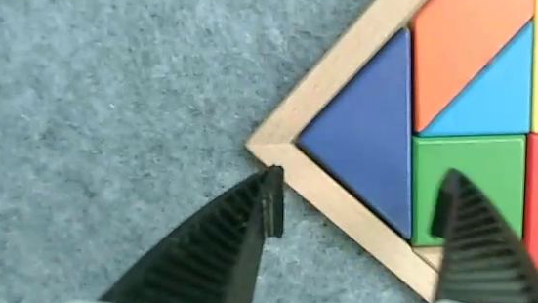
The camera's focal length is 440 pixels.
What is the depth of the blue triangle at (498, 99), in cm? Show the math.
Actual size ~ 2.3 cm
Edges: (475, 77), (529, 130)
Size in pixels = sqrt((529 - 475)**2 + (130 - 77)**2) = 76 px
Depth = focal length * actual size / size in pixels = 440 * 2.3 / 76 = 13.3 cm
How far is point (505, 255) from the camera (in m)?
0.09
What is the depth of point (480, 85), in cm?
13.3
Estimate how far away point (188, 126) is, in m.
0.14
